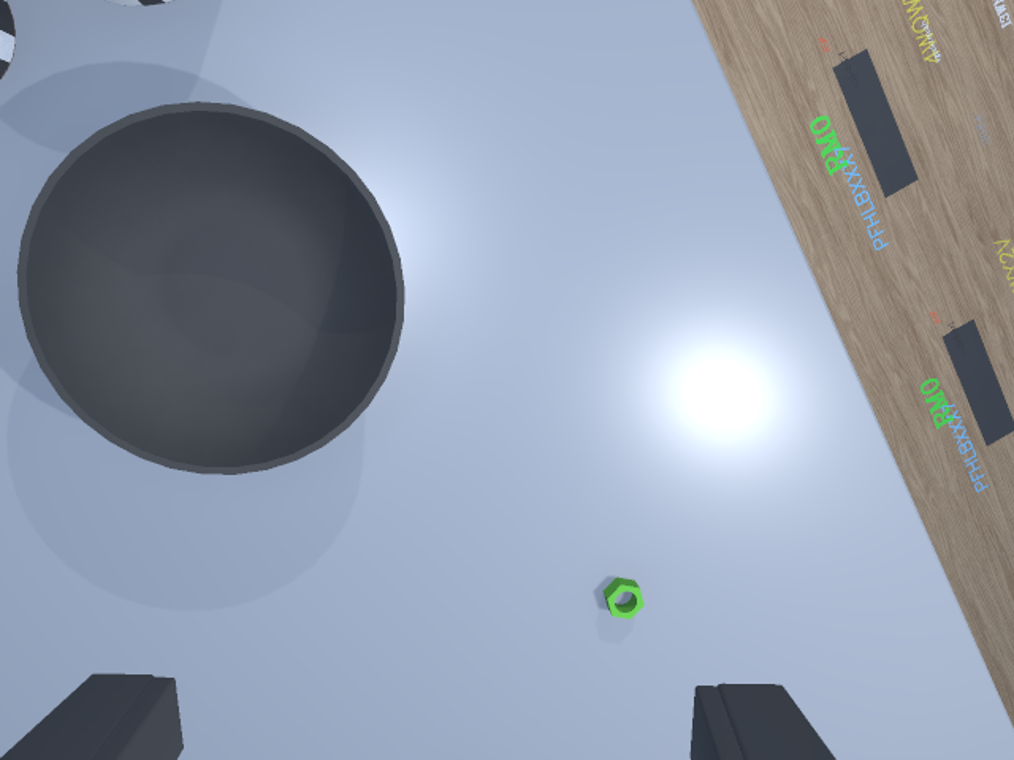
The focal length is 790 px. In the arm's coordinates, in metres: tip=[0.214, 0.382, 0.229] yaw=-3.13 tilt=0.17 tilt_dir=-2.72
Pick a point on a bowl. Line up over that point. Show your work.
Bowl: pixel (211, 288)
Spot straight below the gripper: (409, 352)
Error right in the picture ≈ -0.080 m
Error up in the picture ≈ 0.028 m
Picture right, in the arm's axes = (cos(yaw), sin(yaw)) = (cos(-3.13), sin(-3.13)) = (-1.000, -0.012)
Picture up, in the arm's axes = (-sin(yaw), cos(yaw)) = (0.012, -1.000)
Move = error right * picture right + error up * picture up = -0.080 * (-1.000, -0.012) + 0.028 * (0.012, -1.000) = (0.080, -0.027) m
Goal = tip + move = (0.214, 0.382) + (0.080, -0.027) = (0.294, 0.355) m
Length of the move = sqrt(0.080^2 + (-0.027)^2) = 0.084 m
Lined up already (within 0.02 m)? 0.084 >= 0.02, so no
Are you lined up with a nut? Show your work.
Nut: pixel (628, 607)
Spot straight below the gripper: (409, 352)
Error right in the picture ≈ 0.100 m
Error up in the picture ≈ -0.123 m
Picture right, in the arm's axes = (cos(yaw), sin(yaw)) = (cos(-3.13), sin(-3.13)) = (-1.000, -0.012)
Picture up, in the arm's axes = (-sin(yaw), cos(yaw)) = (0.012, -1.000)
Move = error right * picture right + error up * picture up = 0.100 * (-1.000, -0.012) + (-0.123) * (0.012, -1.000) = (-0.101, 0.122) m
Goal = tip + move = (0.214, 0.382) + (-0.101, 0.122) = (0.113, 0.504) m
Length of the move = sqrt((-0.101)^2 + 0.122^2) = 0.158 m
Lined up (within 0.02 m)? 0.158 >= 0.02, so no
